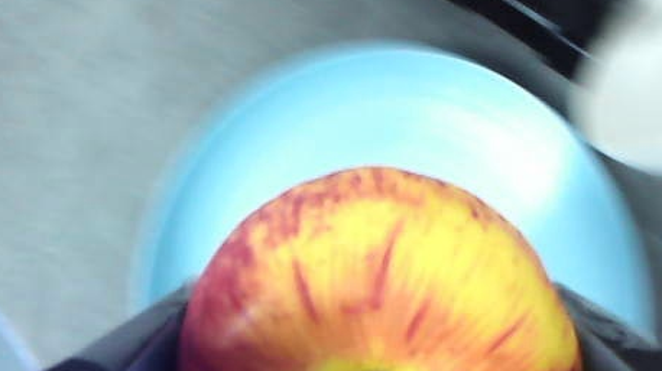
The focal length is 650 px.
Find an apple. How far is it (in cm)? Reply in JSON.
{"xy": [376, 322], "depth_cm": 9.0}
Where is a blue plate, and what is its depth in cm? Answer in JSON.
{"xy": [414, 108], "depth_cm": 27.8}
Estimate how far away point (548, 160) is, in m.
0.256
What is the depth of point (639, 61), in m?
0.193
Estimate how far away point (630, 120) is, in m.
0.184
